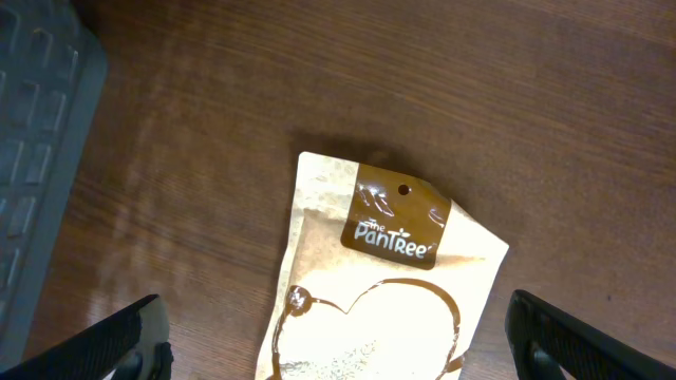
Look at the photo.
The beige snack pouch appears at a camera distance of 24.8 centimeters.
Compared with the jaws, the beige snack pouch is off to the right.
